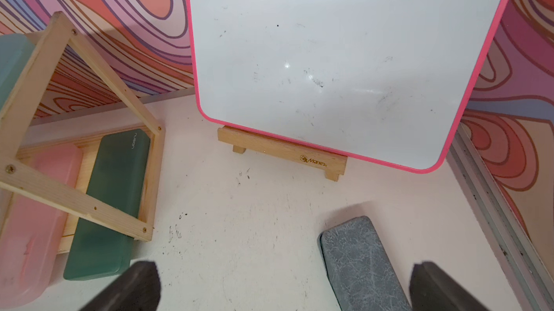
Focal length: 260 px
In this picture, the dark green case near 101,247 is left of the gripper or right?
Left, as far as I can tell.
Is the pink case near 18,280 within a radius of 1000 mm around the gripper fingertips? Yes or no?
Yes
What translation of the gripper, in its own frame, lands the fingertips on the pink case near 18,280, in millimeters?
The hand-frame displacement from the fingertips to the pink case near 18,280 is 344 mm left, 222 mm down and 151 mm forward.
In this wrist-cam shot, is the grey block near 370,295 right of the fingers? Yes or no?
Yes
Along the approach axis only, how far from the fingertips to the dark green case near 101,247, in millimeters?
170 mm forward.
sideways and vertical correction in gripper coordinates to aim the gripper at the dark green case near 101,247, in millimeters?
The gripper should go 238 mm left and 188 mm down.
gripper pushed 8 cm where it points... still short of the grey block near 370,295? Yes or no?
Yes
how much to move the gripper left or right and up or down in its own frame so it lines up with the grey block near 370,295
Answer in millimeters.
To center the grey block near 370,295 on the tool axis, the gripper moves 89 mm right and 197 mm down.
